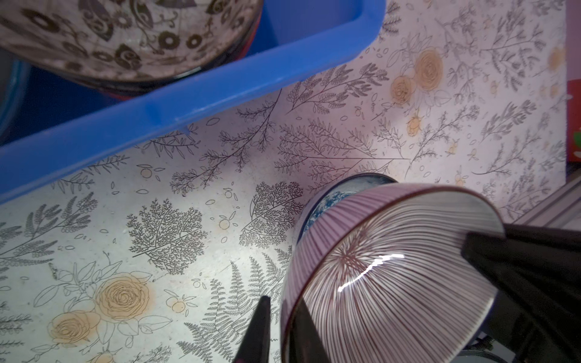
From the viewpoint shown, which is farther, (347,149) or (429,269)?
(347,149)

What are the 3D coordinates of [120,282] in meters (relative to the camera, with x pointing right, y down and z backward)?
(-0.133, 0.071, -0.168)

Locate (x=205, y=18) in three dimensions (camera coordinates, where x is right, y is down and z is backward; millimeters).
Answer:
(-41, -85, -108)

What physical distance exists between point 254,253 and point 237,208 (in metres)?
0.05

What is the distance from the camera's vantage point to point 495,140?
0.882 feet

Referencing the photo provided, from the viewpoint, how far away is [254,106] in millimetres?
175

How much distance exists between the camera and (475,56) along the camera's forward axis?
0.773ft

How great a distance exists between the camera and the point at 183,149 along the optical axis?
165 millimetres

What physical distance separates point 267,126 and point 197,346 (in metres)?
0.21

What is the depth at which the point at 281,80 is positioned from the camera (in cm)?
8.3

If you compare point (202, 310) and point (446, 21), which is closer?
point (202, 310)

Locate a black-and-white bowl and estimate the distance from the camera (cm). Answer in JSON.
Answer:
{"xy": [125, 38], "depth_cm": 10.2}

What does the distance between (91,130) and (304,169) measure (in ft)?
0.51

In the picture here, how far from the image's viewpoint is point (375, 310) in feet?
0.43

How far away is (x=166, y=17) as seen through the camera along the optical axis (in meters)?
0.11

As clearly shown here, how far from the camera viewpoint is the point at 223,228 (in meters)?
0.18

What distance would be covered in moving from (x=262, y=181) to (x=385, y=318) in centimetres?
13.3

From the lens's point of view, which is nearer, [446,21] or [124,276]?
[124,276]
